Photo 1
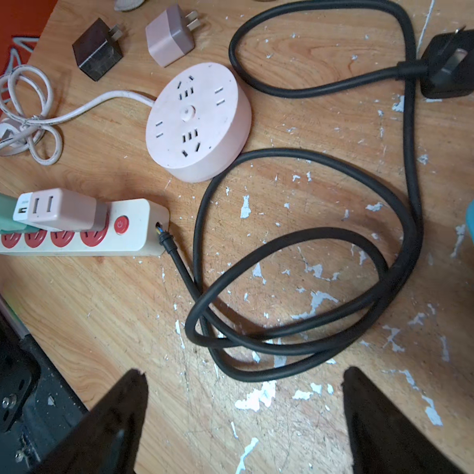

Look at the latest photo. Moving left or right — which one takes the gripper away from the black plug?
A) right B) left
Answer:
B
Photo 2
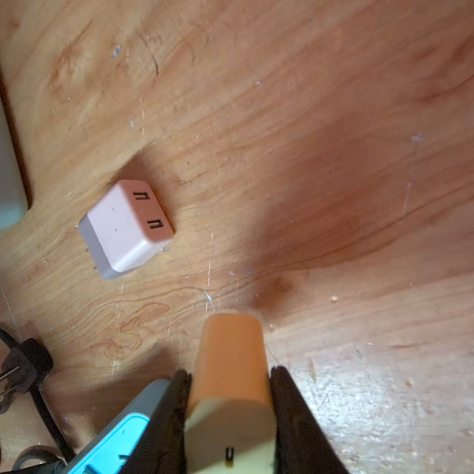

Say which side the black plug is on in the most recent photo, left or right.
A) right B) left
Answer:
B
